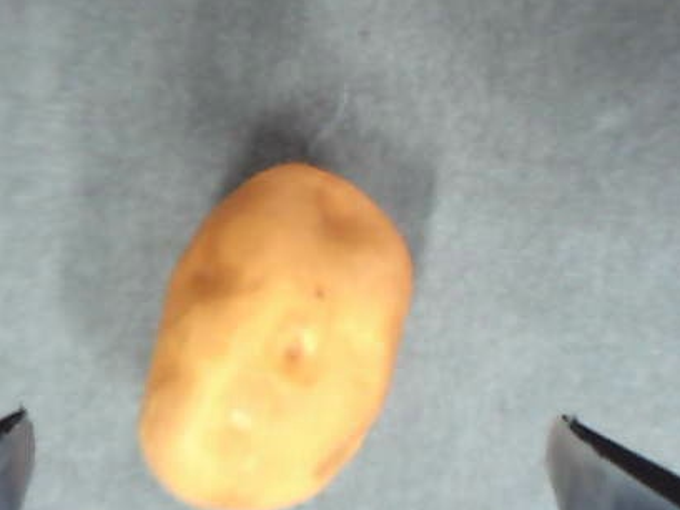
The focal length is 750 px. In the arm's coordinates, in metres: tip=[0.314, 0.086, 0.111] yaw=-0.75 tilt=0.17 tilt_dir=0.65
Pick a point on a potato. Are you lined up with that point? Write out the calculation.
Potato: at (276, 338)
Going straight down, the gripper lands at: (297, 358)
Gap right in the image ≈ -0.006 m
Gap up in the image ≈ 0.004 m
Image right, in the arm's axes = (cos(yaw), sin(yaw)) = (cos(-0.75), sin(-0.75)) = (0.732, -0.682)
Image up, in the arm's axes = (-sin(yaw), cos(yaw)) = (0.682, 0.732)
Move = gap right × image right + gap up × image up = -0.006 × (0.732, -0.682) + 0.004 × (0.682, 0.732) = (-0.002, 0.007) m
Goal = tip + move = (0.314, 0.086) + (-0.002, 0.007) = (0.312, 0.093) m
Distance to move = √((-0.002)² + 0.007²) = 0.007 m
Lined up (within 0.02 m)? 0.007 < 0.02, so yes
